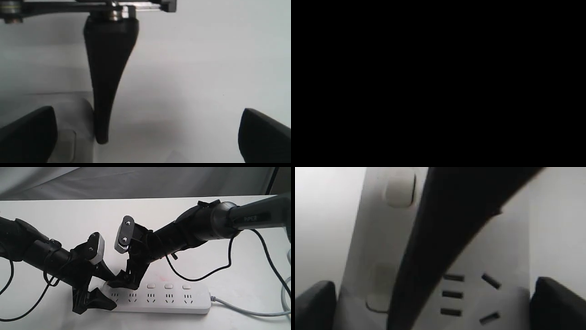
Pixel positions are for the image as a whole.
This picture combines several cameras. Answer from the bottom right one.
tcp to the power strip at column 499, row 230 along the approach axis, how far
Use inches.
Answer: 0.4 in
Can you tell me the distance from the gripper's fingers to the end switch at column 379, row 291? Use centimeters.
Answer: 2.5 cm
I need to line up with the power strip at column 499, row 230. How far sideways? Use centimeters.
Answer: right: 2.3 cm
